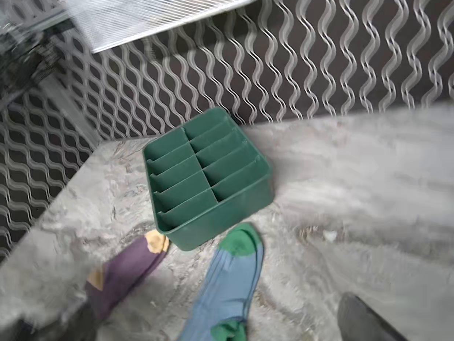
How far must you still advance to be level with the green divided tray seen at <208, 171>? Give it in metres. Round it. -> 0.41 metres
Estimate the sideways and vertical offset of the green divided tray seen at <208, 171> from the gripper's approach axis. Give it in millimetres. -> left: 18 millimetres / down: 154 millimetres
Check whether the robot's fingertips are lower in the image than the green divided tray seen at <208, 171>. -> yes
